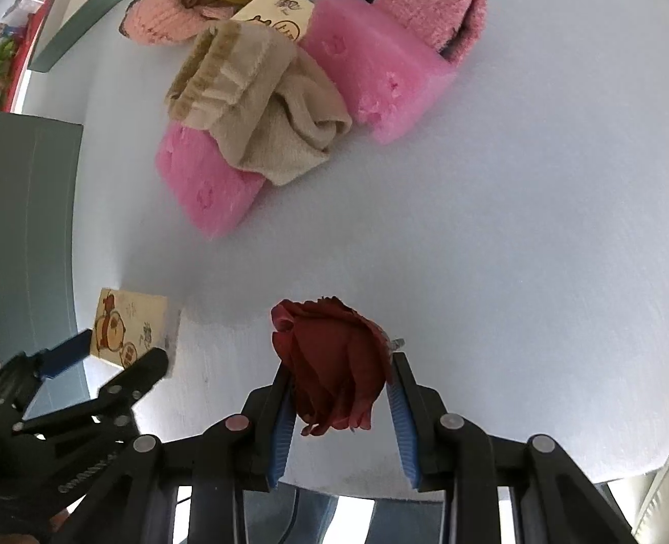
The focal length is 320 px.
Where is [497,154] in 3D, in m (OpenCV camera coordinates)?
(0.079, -0.059, 0.133)

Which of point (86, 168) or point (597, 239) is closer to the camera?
point (597, 239)

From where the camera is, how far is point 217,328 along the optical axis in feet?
0.609

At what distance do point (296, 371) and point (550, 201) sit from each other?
5.60 inches

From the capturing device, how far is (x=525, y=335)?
0.461 ft

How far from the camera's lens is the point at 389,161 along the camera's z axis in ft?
0.483

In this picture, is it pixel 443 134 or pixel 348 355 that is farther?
pixel 443 134

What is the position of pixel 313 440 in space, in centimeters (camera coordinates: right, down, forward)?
(-1.4, 11.1, 18.6)

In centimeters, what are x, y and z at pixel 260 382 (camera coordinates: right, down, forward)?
(-4.6, 6.8, 18.3)

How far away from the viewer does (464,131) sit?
13.5 centimetres

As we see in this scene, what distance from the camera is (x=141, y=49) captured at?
0.173m

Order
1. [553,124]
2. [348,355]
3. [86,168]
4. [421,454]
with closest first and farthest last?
1. [421,454]
2. [348,355]
3. [553,124]
4. [86,168]

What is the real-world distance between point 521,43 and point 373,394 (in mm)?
194

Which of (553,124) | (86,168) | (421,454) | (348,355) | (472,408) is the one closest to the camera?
(421,454)

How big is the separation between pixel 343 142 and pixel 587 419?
9.05 inches

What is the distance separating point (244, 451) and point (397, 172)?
0.134m

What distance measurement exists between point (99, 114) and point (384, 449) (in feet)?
1.134

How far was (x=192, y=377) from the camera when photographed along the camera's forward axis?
19.8 centimetres

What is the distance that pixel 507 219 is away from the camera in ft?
0.445

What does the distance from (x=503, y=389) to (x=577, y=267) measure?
78 mm

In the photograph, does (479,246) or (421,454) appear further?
(479,246)

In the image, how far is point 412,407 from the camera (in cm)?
7.7

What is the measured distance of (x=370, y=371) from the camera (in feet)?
0.325
